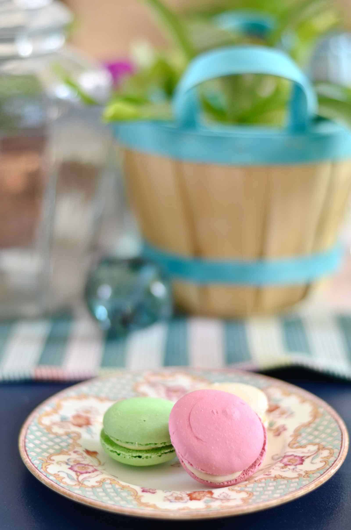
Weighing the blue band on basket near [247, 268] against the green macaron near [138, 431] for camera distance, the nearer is the green macaron.
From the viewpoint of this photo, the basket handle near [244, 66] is 63 cm away.
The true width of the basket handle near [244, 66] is 8 cm.
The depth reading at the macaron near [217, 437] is 46 cm.
